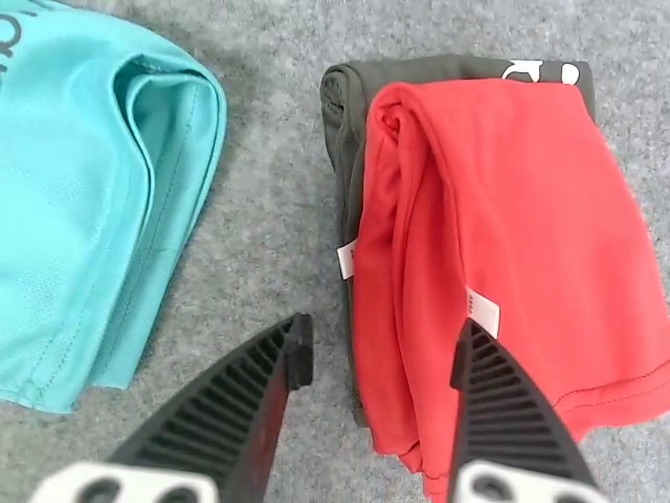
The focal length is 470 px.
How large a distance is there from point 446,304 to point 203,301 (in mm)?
106

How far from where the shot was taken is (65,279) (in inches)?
7.05

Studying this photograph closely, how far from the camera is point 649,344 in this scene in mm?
204

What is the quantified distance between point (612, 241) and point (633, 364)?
2.12 inches

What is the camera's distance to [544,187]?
0.677ft

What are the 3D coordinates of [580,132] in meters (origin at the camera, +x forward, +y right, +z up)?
(0.221, 0.110, 0.056)

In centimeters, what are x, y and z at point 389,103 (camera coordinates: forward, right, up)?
(16.2, 1.5, 5.1)

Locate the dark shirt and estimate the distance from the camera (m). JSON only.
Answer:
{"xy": [419, 71], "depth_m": 0.205}

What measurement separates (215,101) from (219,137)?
0.01 m

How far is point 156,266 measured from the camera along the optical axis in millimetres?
198

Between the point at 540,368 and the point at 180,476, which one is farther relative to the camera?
the point at 540,368

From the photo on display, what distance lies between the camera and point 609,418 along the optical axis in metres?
0.20

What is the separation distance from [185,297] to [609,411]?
0.19 meters

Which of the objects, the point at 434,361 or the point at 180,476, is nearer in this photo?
the point at 180,476

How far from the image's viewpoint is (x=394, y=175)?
0.17 metres

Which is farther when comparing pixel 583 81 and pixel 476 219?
pixel 583 81

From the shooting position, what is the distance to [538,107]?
0.21 m

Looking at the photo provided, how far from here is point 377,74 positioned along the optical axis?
0.628 ft
